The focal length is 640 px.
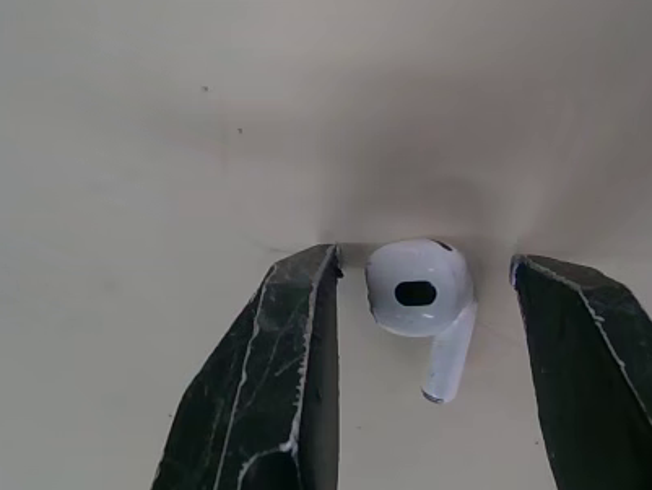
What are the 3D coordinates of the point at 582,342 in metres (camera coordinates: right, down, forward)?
(0.031, 0.012, 0.073)

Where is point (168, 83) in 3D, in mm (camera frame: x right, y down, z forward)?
(-24, -24, 97)

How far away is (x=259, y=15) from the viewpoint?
0.091 meters

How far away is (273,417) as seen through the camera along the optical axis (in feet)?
0.211

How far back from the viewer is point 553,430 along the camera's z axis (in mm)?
81

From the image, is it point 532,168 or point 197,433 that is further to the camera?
point 532,168

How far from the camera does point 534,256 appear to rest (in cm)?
9.7

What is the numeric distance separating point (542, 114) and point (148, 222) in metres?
0.066

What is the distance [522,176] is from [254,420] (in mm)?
57

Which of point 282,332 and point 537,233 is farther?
point 537,233

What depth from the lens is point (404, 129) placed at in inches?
3.77

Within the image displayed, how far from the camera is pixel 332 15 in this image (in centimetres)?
8.9

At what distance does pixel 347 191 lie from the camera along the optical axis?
10.2 centimetres

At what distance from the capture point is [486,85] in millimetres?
91

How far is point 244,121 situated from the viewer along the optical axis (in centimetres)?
9.8

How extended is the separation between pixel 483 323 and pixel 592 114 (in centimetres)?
4.0

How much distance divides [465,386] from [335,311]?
0.040 meters

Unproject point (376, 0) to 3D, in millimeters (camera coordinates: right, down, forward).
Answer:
(7, -34, 87)

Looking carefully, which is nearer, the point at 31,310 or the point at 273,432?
the point at 273,432
